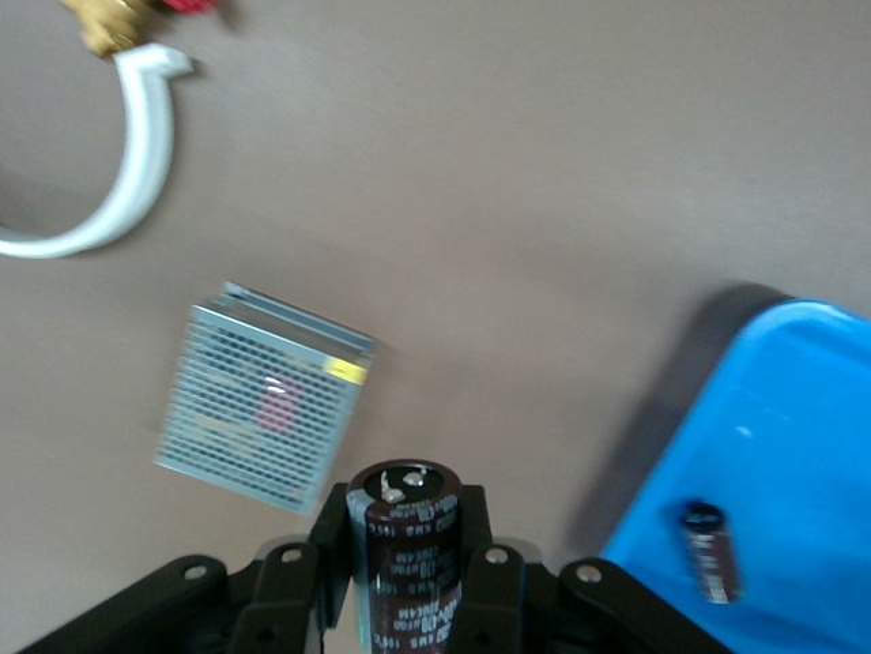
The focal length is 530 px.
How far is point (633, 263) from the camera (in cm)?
31.5
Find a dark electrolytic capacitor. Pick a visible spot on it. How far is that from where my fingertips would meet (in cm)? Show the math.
Where the fingertips would meet: at (406, 532), depth ≈ 16.4 cm
Dark electrolytic capacitor: at (705, 530), depth ≈ 34.2 cm
Ahead = object depth − fingertip depth = 34.2 − 16.4 = 17.8 cm
Right of the fingertips ≈ 18.4 cm
Down from the fingertips ≈ 6.7 cm
Straight-line distance = √(ahead² + right² + down²) = √(17.8² + 18.4² + 6.7²) = 26.5 cm
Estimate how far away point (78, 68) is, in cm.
29.3
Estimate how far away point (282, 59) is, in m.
0.288
